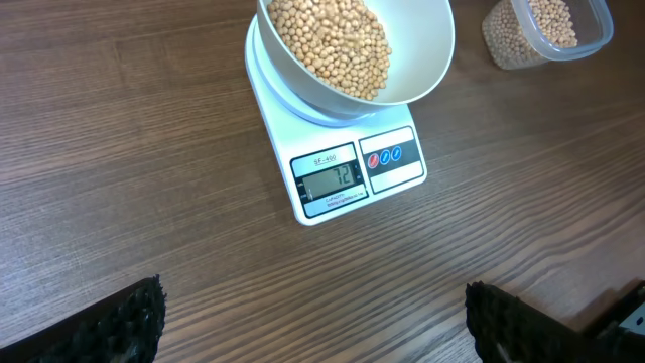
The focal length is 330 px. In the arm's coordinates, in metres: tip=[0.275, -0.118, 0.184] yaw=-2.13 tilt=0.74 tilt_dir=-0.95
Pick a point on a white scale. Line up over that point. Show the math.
White scale: pixel (350, 164)
Where the gripper would land: (246, 268)
Error right in the image ≈ 0.089 m
Error up in the image ≈ 0.096 m
Image right, in the arm's axes = (cos(yaw), sin(yaw)) = (cos(-2.13), sin(-2.13)) = (-0.531, -0.848)
Image up, in the arm's axes = (-sin(yaw), cos(yaw)) = (0.848, -0.531)
Move = error right * image right + error up * image up = 0.089 * (-0.531, -0.848) + 0.096 * (0.848, -0.531) = (0.034, -0.126) m
Goal = tip + move = (0.275, -0.118) + (0.034, -0.126) = (0.309, -0.244) m
Distance to move = sqrt(0.034^2 + (-0.126)^2) = 0.131 m
Lined up before moving (within 0.02 m)? 0.131 >= 0.02, so no
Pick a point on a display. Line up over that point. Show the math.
Display: pixel (330, 180)
Where the gripper would land: (246, 268)
Error right in the image ≈ 0.069 m
Error up in the image ≈ 0.078 m
Image right, in the arm's axes = (cos(yaw), sin(yaw)) = (cos(-2.13), sin(-2.13)) = (-0.531, -0.848)
Image up, in the arm's axes = (-sin(yaw), cos(yaw)) = (0.848, -0.531)
Move = error right * image right + error up * image up = 0.069 * (-0.531, -0.848) + 0.078 * (0.848, -0.531) = (0.030, -0.100) m
Goal = tip + move = (0.275, -0.118) + (0.030, -0.100) = (0.305, -0.218) m
Distance to move = sqrt(0.030^2 + (-0.100)^2) = 0.104 m
Lined up before moving (within 0.02 m)? 0.104 >= 0.02, so no
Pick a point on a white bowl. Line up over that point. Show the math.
White bowl: pixel (417, 21)
Where the gripper would land: (246, 268)
Error right in the image ≈ 0.133 m
Error up in the image ≈ 0.223 m
Image right, in the arm's axes = (cos(yaw), sin(yaw)) = (cos(-2.13), sin(-2.13)) = (-0.531, -0.848)
Image up, in the arm's axes = (-sin(yaw), cos(yaw)) = (0.848, -0.531)
Move = error right * image right + error up * image up = 0.133 * (-0.531, -0.848) + 0.223 * (0.848, -0.531) = (0.118, -0.231) m
Goal = tip + move = (0.275, -0.118) + (0.118, -0.231) = (0.393, -0.349) m
Distance to move = sqrt(0.118^2 + (-0.231)^2) = 0.259 m
Lined up before moving (within 0.02 m)? 0.259 >= 0.02, so no
